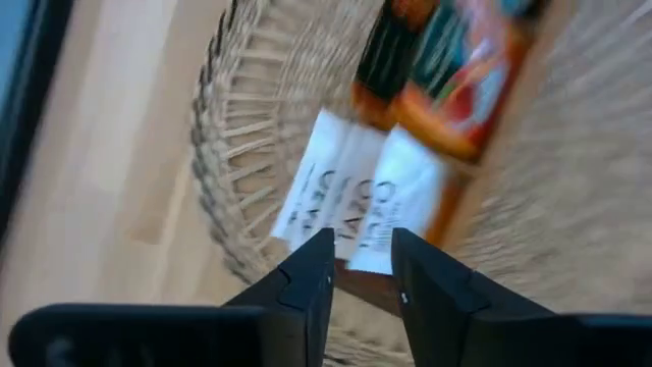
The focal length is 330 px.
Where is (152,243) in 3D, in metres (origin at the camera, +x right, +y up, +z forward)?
(-0.140, -0.044, 0.259)

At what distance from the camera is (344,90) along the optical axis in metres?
0.226

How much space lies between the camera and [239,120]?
0.797 feet

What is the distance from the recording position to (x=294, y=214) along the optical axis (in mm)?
174

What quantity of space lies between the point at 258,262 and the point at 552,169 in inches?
7.96

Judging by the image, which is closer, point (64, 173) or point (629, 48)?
point (629, 48)

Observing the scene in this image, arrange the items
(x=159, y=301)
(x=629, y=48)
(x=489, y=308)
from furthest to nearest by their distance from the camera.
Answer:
(x=159, y=301) → (x=629, y=48) → (x=489, y=308)

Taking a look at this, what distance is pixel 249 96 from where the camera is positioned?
0.793ft

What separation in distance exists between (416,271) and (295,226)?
0.316ft

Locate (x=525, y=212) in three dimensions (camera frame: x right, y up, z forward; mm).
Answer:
(121, -15, 202)

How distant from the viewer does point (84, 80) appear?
27.3 cm

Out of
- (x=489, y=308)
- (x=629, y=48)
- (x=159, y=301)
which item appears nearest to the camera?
(x=489, y=308)

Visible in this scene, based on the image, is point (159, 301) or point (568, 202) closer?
point (568, 202)

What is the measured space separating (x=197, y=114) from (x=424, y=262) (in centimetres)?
22.3

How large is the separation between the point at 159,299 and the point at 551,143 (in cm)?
29.8

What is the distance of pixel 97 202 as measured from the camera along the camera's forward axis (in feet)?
0.886

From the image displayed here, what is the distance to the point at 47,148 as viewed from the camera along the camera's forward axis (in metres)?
0.281

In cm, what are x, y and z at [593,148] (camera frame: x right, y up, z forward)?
(15.7, 2.4, 19.4)

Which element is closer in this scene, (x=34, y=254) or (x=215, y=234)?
(x=215, y=234)

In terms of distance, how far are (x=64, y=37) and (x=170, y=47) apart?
0.340 feet

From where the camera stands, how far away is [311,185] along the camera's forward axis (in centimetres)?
17.0

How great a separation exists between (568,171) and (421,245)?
16.2cm

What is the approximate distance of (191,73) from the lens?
252 millimetres
